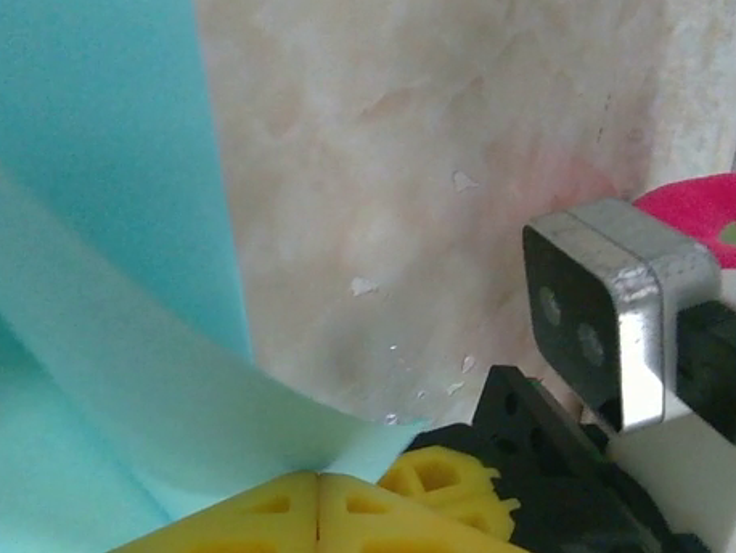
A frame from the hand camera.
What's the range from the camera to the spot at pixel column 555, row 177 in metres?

0.255

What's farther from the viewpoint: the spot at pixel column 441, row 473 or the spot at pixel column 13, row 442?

spot at pixel column 441, row 473

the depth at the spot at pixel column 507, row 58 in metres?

0.200

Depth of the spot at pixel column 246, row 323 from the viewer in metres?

0.139

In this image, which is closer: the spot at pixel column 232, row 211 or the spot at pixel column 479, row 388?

spot at pixel column 232, row 211

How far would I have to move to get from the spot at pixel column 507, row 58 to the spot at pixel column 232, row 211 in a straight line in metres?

0.115

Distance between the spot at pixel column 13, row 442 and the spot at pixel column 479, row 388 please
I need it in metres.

0.182

